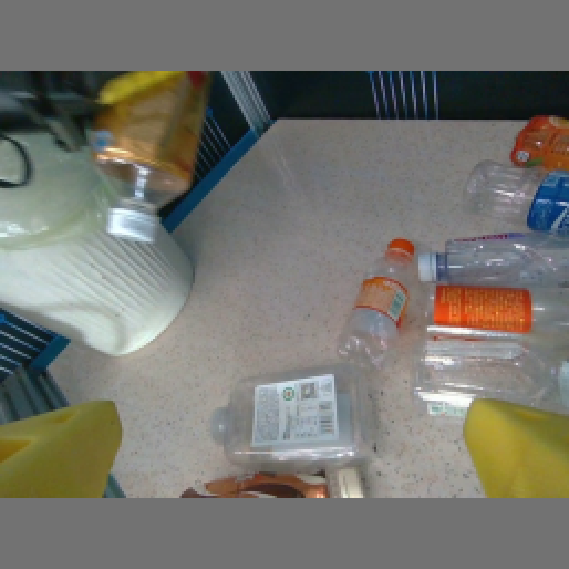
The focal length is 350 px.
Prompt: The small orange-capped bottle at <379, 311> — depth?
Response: Around 342 mm.

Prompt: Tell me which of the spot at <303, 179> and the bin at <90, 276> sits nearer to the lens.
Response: The bin at <90, 276>.

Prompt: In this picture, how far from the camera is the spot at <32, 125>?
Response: Around 215 mm.

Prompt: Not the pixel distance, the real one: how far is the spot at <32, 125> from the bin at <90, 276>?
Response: Around 237 mm.

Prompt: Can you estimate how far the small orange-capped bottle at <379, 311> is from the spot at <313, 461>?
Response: Around 150 mm.

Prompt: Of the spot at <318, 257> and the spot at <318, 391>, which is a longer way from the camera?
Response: The spot at <318, 257>.

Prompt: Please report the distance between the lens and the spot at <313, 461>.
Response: Around 300 mm.

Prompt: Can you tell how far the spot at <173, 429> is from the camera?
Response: Around 426 mm.

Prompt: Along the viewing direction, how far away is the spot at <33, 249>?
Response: Around 365 mm.

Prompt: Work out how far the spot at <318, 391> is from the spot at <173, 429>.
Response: Around 212 mm.

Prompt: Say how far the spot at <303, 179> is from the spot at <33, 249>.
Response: Around 423 mm.

